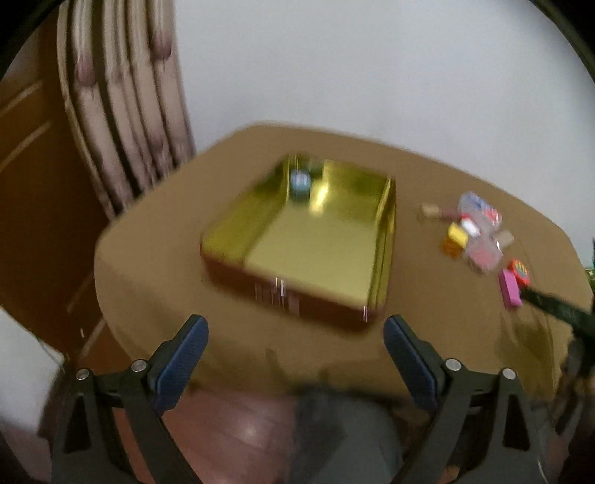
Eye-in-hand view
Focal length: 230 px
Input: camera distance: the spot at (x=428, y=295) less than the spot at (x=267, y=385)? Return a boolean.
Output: false
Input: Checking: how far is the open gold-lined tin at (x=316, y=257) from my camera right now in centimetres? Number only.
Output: 24.7
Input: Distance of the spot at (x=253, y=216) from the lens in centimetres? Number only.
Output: 26.6
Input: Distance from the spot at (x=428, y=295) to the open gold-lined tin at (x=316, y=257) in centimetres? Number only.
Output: 13.1
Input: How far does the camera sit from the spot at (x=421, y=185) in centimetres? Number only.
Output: 37.0
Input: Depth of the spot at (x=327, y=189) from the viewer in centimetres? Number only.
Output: 33.8
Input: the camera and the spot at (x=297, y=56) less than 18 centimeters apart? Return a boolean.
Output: false
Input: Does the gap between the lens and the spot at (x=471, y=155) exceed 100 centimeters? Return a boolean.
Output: false
